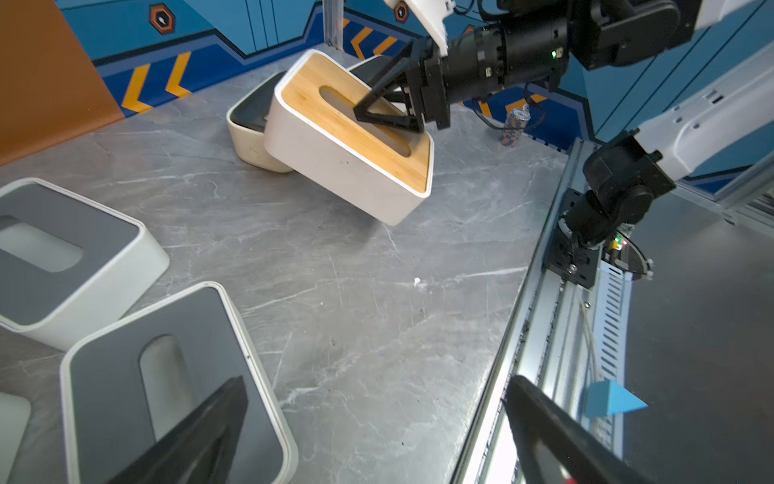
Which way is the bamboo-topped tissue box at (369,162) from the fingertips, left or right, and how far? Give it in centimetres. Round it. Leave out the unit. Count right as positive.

-1

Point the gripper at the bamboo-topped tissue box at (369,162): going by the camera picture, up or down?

up

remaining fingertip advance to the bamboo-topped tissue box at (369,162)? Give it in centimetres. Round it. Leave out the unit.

20

